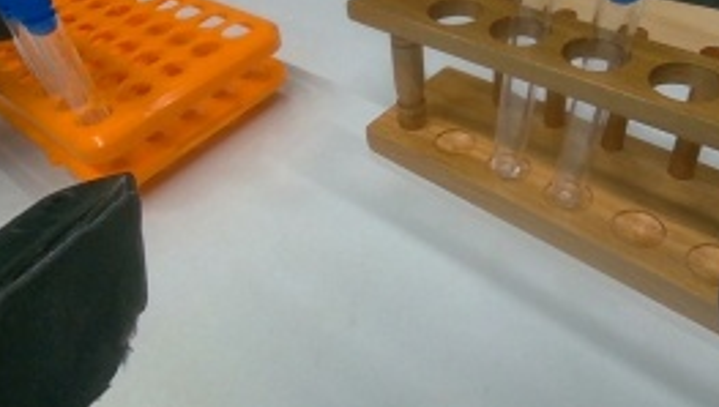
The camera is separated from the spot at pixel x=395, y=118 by 302 mm.
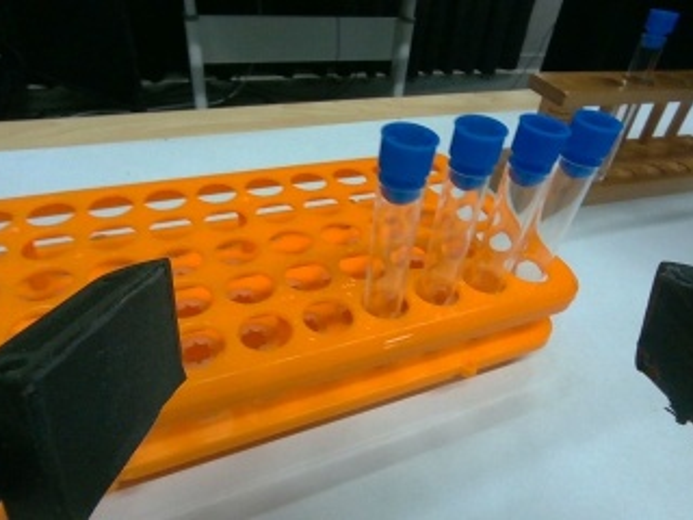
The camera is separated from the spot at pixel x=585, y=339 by 235 mm.
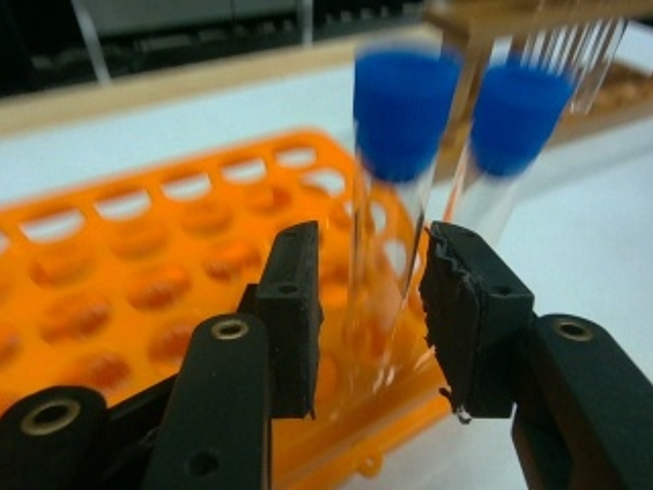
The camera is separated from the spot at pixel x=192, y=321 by 121 mm.
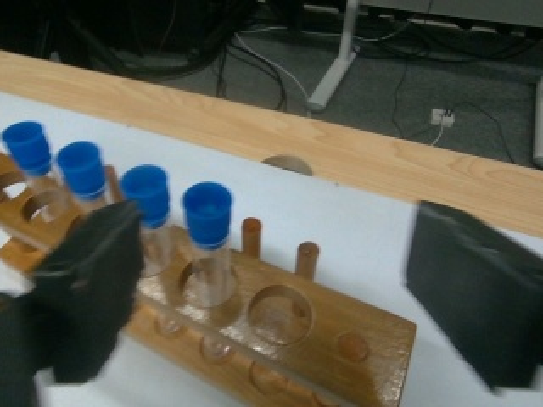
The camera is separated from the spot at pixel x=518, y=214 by 305 mm.
